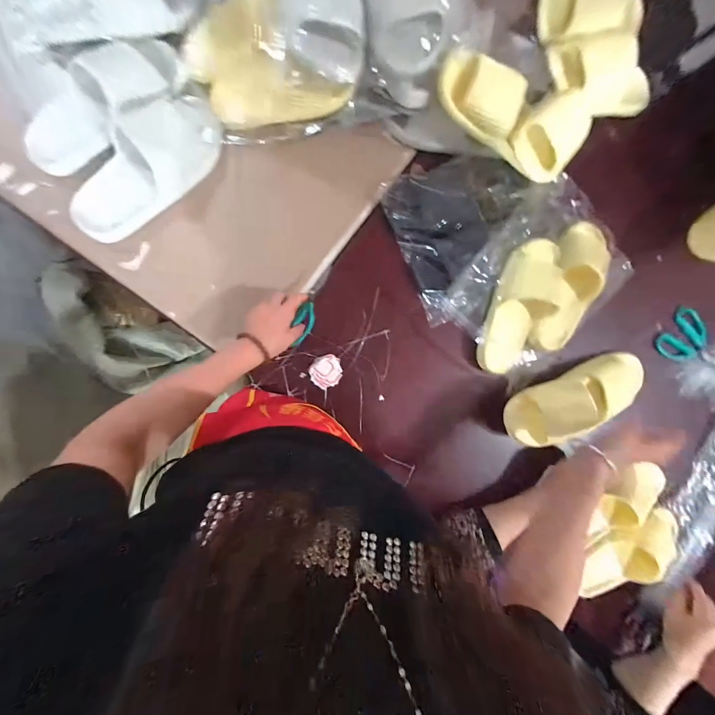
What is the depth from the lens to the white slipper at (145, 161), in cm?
49.8
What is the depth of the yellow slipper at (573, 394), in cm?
56.0
